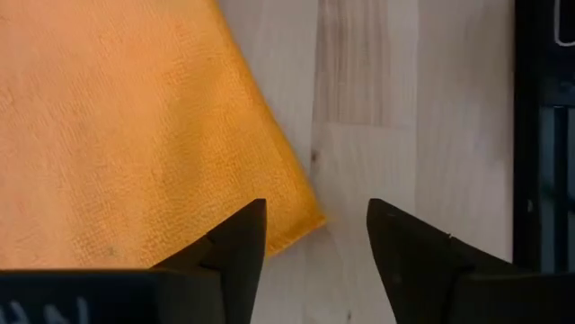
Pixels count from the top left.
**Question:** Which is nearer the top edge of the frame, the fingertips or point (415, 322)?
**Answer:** the fingertips

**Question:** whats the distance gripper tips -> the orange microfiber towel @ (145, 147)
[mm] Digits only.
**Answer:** 75

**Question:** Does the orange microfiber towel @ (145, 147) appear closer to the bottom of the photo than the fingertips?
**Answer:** no

